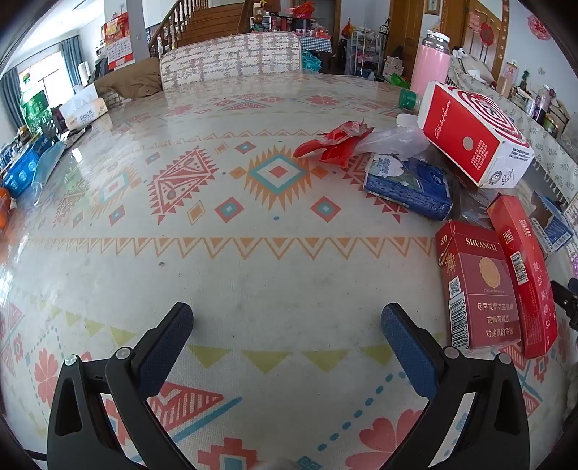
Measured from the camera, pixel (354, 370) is 9.6cm away.
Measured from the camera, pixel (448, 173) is 15.9cm away.
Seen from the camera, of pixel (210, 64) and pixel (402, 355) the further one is pixel (210, 64).
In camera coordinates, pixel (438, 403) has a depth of 4.1cm.
